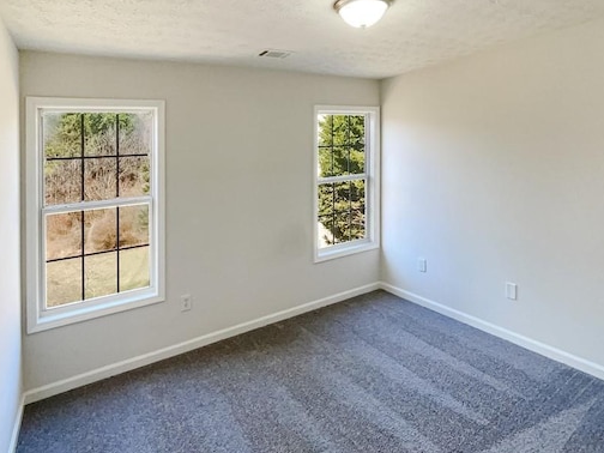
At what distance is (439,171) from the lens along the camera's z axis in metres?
4.13

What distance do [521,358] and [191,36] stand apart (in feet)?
10.6

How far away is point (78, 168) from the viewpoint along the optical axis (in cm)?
316

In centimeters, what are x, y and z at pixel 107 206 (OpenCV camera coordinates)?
(-141, -14, 327)

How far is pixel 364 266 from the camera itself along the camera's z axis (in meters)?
4.83

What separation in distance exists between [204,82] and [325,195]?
5.49 ft

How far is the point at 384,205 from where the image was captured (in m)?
4.80

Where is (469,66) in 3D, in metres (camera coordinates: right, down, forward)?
(1.39, -1.32, 3.71)

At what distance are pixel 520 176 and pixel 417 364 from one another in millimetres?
1635

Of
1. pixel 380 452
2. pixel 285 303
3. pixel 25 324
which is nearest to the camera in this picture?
pixel 380 452

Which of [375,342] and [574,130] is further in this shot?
[375,342]

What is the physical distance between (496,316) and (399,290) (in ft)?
3.77

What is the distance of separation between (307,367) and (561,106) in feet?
8.48

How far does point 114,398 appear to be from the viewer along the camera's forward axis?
2954mm

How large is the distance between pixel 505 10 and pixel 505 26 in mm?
379

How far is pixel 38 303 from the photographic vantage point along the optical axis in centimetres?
302

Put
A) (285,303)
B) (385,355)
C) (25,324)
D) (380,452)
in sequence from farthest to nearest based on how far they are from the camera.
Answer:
(285,303), (385,355), (25,324), (380,452)

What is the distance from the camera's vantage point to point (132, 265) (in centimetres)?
346

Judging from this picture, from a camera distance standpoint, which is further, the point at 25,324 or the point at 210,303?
the point at 210,303

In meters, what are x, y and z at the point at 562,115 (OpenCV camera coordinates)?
(1.81, -0.77, 3.10)

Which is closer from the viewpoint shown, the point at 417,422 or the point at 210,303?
the point at 417,422

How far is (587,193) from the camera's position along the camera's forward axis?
3.01 meters

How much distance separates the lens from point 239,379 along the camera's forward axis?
3.16 metres
